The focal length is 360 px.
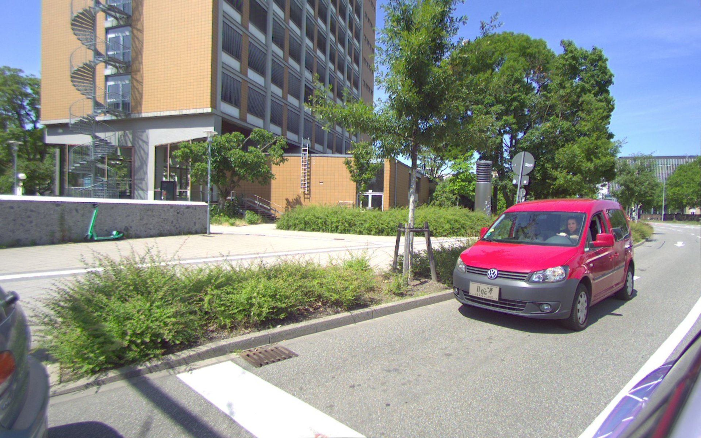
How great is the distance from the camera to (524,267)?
477 centimetres

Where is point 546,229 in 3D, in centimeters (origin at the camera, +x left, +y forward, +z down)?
(-404, 730, 29)

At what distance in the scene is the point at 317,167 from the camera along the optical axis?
91.0 feet

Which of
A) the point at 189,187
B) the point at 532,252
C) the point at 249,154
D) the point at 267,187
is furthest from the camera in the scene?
the point at 267,187

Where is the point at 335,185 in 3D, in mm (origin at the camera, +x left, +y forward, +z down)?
(800, 27445, -2094)

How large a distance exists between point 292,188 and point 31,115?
49158mm

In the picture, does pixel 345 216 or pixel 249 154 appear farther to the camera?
pixel 249 154

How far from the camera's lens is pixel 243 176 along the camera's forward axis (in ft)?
82.3

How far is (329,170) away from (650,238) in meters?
22.3

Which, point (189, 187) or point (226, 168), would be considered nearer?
point (226, 168)

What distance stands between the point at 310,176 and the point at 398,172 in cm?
699

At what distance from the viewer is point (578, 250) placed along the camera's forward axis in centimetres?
495

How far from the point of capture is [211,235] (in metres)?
14.1

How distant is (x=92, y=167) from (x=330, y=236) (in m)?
24.0

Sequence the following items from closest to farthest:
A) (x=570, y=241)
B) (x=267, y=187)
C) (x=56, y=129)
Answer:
(x=570, y=241) → (x=267, y=187) → (x=56, y=129)

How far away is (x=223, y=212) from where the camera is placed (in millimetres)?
24666

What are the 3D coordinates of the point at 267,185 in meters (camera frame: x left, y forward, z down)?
(6.19, 28.69, -2.22)

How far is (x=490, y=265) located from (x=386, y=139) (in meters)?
3.72

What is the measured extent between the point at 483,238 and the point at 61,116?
3662 cm

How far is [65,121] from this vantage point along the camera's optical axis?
30.2m

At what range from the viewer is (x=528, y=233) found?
6.78 meters

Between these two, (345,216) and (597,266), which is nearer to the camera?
(597,266)

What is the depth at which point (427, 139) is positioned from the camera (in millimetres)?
6812
